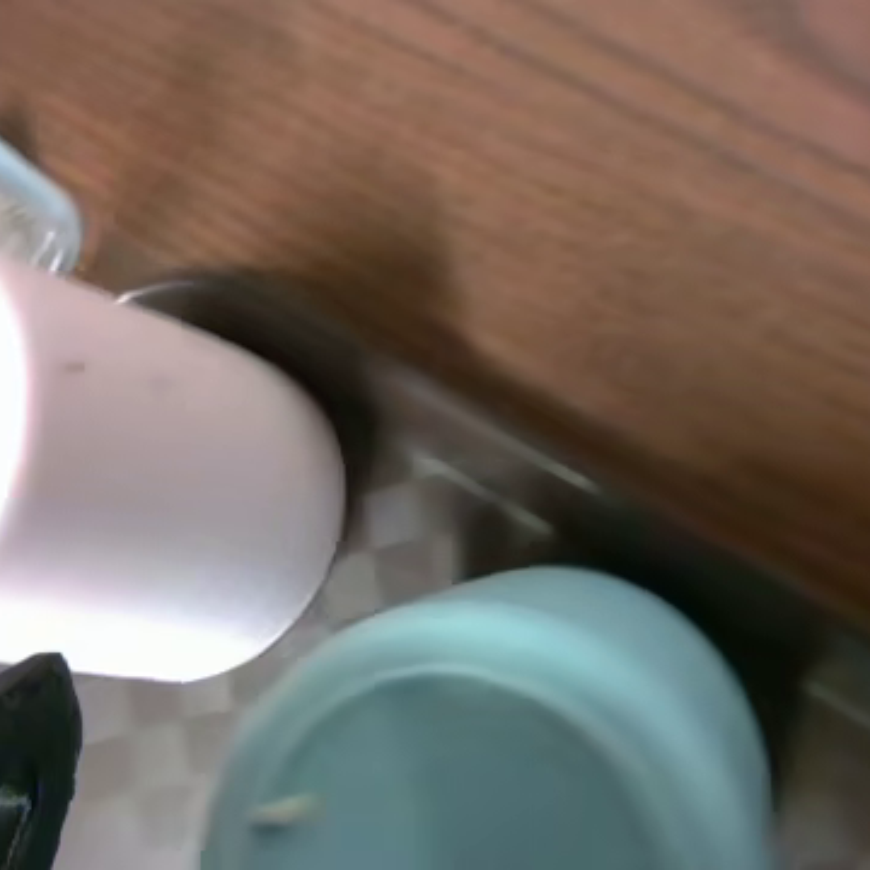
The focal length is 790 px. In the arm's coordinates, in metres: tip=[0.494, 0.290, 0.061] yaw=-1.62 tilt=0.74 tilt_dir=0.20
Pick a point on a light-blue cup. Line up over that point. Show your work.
Light-blue cup: pixel (491, 726)
Spot straight below the gripper: (481, 719)
Gap right in the image ≈ 0.005 m
Gap up in the image ≈ 0.000 m
Image right, in the arm's axes = (cos(yaw), sin(yaw)) = (cos(-1.62), sin(-1.62)) = (-0.049, -0.999)
Image up, in the arm's axes = (-sin(yaw), cos(yaw)) = (0.999, -0.049)
Move = gap right * image right + gap up * image up = 0.005 * (-0.049, -0.999) + 0.000 * (0.999, -0.049) = (0.000, -0.005) m
Target = tip + move = (0.494, 0.290) + (0.000, -0.005) = (0.494, 0.285) m
Distance to move = sqrt(0.000^2 + (-0.005)^2) = 0.005 m
Lined up before the move (within 0.02 m)? 0.005 < 0.02, so yes
